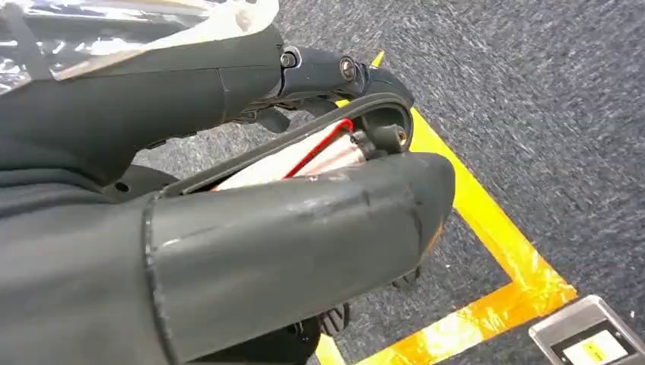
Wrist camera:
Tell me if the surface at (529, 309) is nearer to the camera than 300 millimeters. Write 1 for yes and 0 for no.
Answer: 0
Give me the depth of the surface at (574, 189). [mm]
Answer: I'd say 491 millimeters.
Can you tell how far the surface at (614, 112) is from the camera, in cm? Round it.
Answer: 47 centimeters or so.
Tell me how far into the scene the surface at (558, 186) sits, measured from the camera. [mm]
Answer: 502 millimeters.
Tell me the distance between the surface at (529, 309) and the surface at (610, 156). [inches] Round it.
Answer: Around 10 inches, point to point.
